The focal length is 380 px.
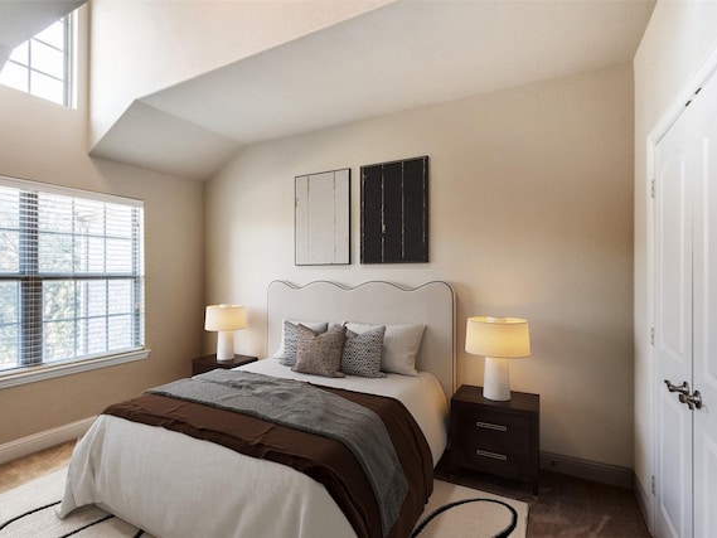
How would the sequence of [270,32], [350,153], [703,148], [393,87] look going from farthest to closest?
[350,153]
[393,87]
[270,32]
[703,148]

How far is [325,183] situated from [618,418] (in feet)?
9.48

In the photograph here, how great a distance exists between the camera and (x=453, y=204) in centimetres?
307

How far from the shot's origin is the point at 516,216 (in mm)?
2852

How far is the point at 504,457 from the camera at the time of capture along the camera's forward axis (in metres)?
2.45

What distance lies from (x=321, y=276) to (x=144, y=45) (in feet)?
7.81

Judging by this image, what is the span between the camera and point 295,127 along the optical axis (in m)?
3.63

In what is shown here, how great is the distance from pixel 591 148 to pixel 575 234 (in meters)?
0.59

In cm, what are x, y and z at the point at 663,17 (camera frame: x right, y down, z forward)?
(148, -123, 191)

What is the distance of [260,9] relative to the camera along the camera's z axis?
93.4 inches

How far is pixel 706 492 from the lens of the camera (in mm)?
1433

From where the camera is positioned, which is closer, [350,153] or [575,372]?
[575,372]

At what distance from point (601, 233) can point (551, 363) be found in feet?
3.12

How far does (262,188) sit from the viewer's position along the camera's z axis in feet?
13.1

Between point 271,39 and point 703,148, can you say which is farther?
point 271,39

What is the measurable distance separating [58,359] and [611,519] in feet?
13.5

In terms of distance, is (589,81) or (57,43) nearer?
(589,81)

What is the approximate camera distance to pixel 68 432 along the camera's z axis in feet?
10.2

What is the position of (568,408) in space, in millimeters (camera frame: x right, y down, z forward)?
(1454, 970, 2699)

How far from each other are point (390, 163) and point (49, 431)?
3594mm

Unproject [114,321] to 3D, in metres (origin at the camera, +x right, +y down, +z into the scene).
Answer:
(-2.35, 0.51, 3.53)

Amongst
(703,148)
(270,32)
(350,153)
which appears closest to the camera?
(703,148)

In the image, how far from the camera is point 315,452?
5.28ft
